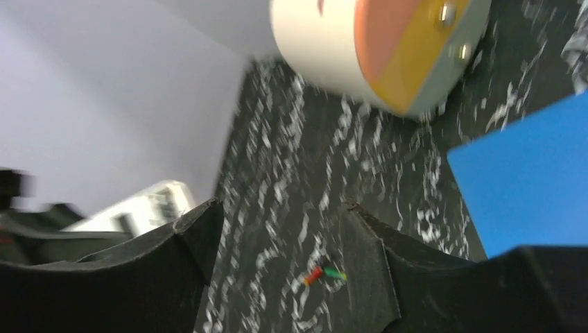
Q: Is the spot at 355,261 at a shallower depth than the spot at 143,303? Write 1 for yes and 0 for no.
A: 0
Q: Check: the spot at 76,219 nearer than 64 cm to camera? Write 1 for yes and 0 for no.
A: 1
Q: I need the actual distance from the spot at 76,219 to the spot at 157,100, not the on-screen one.
A: approximately 49.6 cm
Q: how far apart the spot at 320,286 and the spot at 274,214
A: approximately 18.3 cm
Q: Which of the two, the spot at 274,214 or the spot at 320,286, is further from the camera?
A: the spot at 274,214
Q: Quick one: depth of the spot at 157,100?
A: approximately 72.5 cm
Q: I'd like the distance from the camera to the spot at 252,250.
A: approximately 64.6 cm
